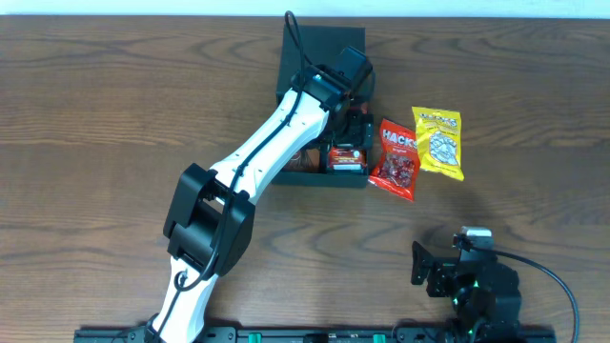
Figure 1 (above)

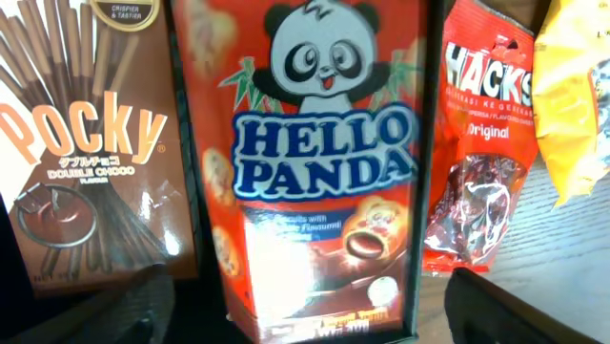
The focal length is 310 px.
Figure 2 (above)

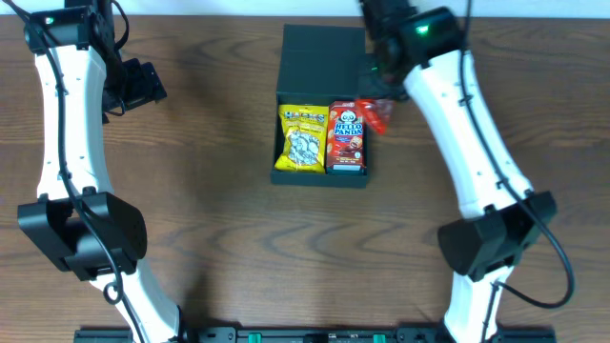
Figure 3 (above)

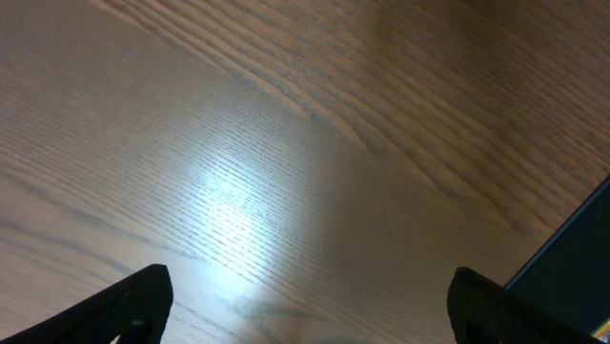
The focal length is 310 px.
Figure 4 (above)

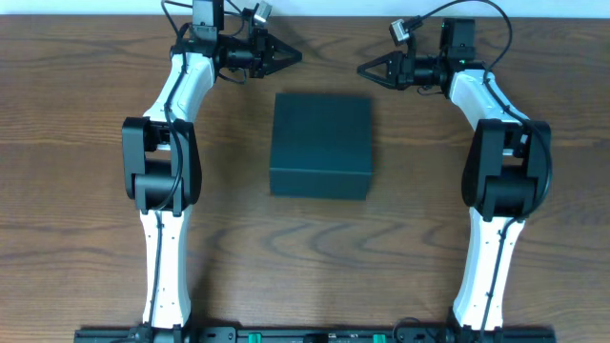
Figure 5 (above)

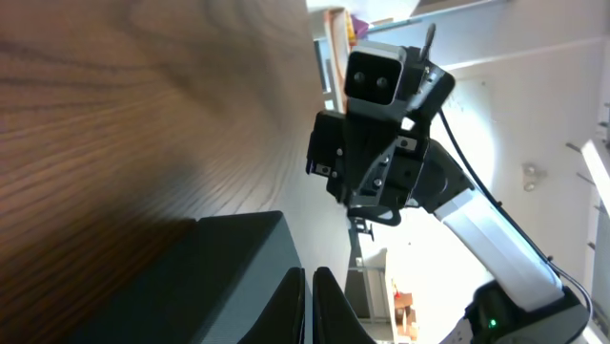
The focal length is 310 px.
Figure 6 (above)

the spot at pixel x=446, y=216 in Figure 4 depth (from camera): 29.8 cm
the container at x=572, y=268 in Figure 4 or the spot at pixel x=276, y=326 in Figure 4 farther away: the spot at pixel x=276, y=326 in Figure 4
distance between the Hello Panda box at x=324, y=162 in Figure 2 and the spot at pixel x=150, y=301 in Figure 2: 6.2 cm
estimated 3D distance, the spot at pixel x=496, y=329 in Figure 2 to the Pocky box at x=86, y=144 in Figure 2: 16.0 cm
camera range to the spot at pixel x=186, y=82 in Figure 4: 27.0 cm
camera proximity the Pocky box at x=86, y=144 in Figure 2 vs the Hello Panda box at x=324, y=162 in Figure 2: the Hello Panda box
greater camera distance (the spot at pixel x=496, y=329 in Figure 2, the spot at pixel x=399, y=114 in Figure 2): the spot at pixel x=399, y=114 in Figure 2
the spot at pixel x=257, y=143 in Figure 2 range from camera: 9.0 cm
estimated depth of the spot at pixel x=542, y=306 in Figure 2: 29.4 cm
